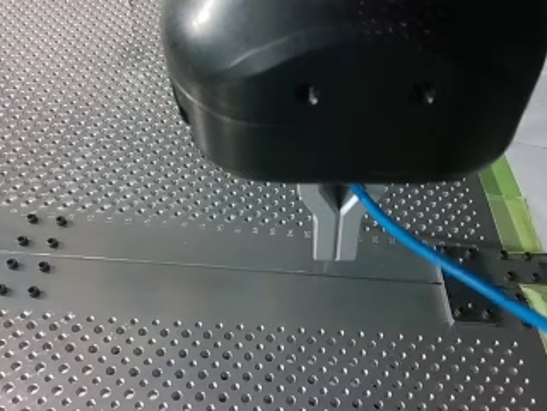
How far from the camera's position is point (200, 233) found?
22.75 inches

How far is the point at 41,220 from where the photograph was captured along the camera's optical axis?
22.47 inches

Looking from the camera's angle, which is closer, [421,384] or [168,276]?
[421,384]

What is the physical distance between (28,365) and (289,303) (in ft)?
0.79

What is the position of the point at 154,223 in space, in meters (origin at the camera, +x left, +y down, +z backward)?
(0.131, 0.020, -0.582)

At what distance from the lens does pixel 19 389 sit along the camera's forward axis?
1.460 feet

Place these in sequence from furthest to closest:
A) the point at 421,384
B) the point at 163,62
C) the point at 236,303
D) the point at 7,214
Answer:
the point at 163,62
the point at 7,214
the point at 236,303
the point at 421,384

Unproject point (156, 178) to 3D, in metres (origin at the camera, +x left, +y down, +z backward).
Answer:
(0.139, -0.031, -0.629)

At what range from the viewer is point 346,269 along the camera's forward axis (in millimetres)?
563

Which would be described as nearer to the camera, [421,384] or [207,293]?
[421,384]

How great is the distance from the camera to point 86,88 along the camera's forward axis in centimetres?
73.5

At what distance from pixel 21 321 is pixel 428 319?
15.51 inches

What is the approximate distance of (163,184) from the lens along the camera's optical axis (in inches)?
24.58

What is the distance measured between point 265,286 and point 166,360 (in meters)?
0.12

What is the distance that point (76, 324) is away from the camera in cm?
49.1

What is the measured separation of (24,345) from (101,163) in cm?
23.9

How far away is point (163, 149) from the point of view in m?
0.67
